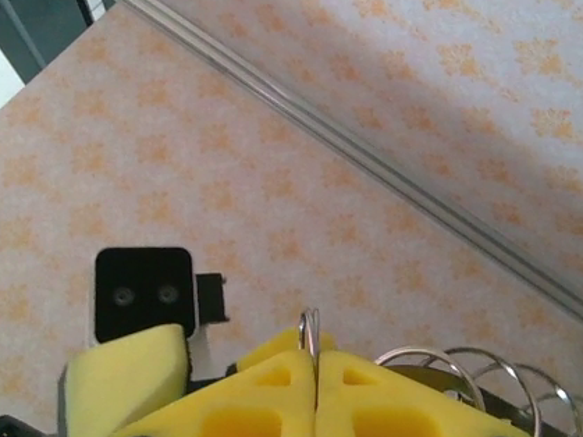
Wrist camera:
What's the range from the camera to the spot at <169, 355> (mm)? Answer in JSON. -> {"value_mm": 139}
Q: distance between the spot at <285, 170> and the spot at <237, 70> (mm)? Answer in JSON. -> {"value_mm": 180}
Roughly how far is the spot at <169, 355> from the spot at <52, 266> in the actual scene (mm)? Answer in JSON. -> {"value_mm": 701}
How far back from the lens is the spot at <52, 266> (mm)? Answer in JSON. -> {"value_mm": 772}
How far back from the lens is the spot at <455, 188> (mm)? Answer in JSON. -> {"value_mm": 800}
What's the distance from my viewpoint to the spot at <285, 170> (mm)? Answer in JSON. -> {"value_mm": 848}
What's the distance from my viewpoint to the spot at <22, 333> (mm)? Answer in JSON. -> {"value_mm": 745}
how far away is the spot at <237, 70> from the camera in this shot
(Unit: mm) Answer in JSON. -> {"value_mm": 860}
